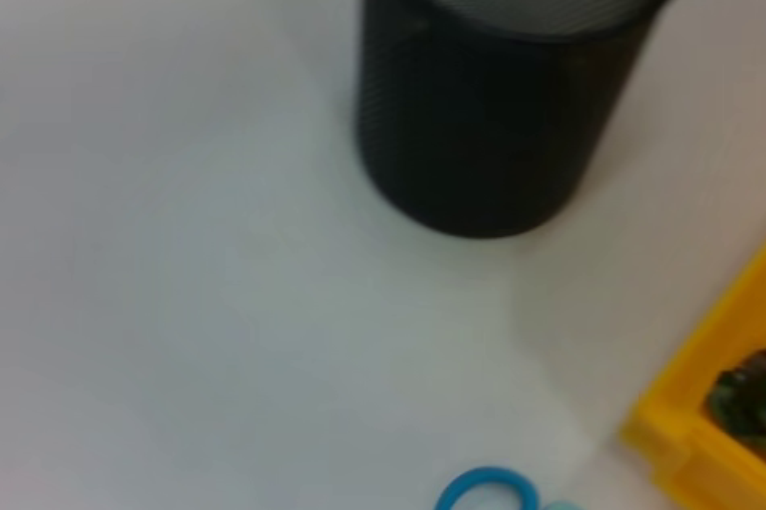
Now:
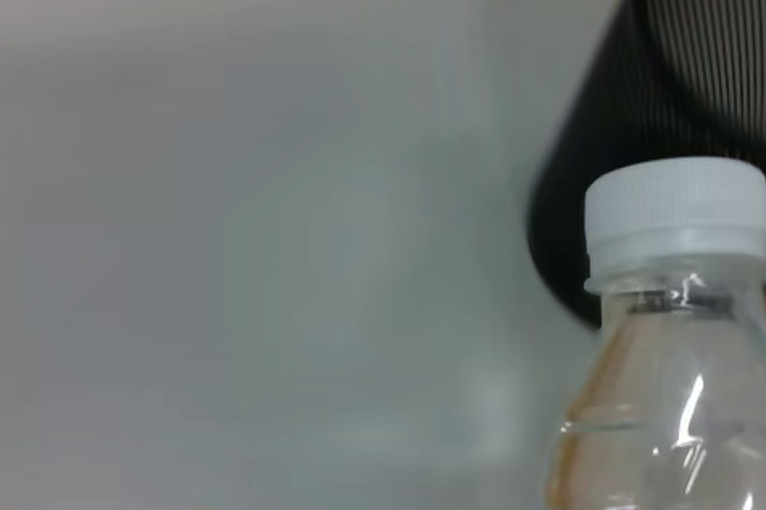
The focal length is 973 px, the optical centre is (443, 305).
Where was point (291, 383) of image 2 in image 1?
[179, 358]
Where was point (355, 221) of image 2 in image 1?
[205, 187]
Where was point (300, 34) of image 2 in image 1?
[105, 11]
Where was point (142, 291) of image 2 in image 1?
[12, 307]
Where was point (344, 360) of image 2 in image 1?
[226, 324]
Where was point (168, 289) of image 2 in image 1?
[37, 299]
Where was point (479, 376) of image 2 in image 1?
[360, 306]
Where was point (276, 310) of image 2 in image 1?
[148, 292]
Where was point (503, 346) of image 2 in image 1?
[377, 271]
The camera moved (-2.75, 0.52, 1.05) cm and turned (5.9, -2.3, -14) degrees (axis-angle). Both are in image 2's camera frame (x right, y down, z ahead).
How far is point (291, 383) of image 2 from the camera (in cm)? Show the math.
Match in image 1: (179, 358)
Lens distortion: small
With the camera's turn undone = (179, 358) rotated by (-5.9, 2.3, 14) degrees = (201, 396)
Parallax in x = 201 - 291 = -90 px
Pixels from centre = 201 - 443 = -242 px
Depth = (focal length * move right - pixels from centre * move ahead) / parallax = (973 * (-2.75) - (-242) * 1.05) / (-90) = (-2675.75 - (-254.1)) / (-90) = -2421.65 / (-90) = 26.9 cm
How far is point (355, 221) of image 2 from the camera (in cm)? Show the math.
Match in image 1: (205, 187)
Lens distortion: small
With the camera's turn undone = (205, 187) rotated by (-5.9, 2.3, 14) degrees = (271, 239)
Parallax in x = 271 - 355 = -84 px
Pixels from centre = 271 - 443 = -172 px
Depth = (focal length * move right - pixels from centre * move ahead) / parallax = (973 * (-2.75) - (-172) * 1.05) / (-84) = (-2675.75 - (-180.6)) / (-84) = -2495.15 / (-84) = 29.7 cm
